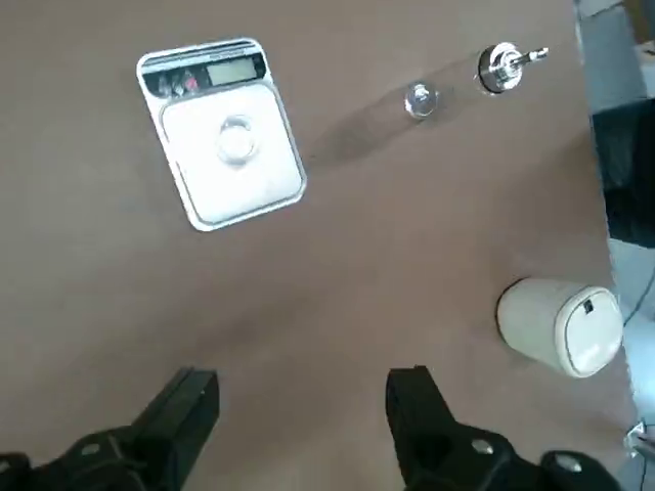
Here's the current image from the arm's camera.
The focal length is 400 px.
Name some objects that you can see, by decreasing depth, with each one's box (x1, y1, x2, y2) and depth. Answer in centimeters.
white cylindrical container: [497, 278, 623, 377]; 57.5 cm
white digital scale: [137, 38, 306, 231]; 45.7 cm

